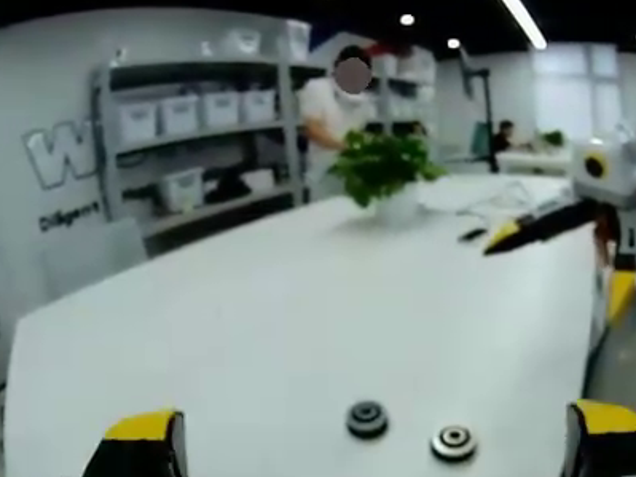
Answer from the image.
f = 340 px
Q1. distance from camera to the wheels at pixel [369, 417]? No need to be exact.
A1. 30 cm

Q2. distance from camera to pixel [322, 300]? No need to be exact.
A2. 61 cm

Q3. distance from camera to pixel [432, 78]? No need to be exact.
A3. 445 cm

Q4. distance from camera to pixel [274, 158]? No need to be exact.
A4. 325 cm

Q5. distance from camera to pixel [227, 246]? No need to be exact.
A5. 108 cm

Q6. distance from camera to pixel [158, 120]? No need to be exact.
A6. 200 cm

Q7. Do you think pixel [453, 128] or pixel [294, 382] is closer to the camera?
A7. pixel [294, 382]

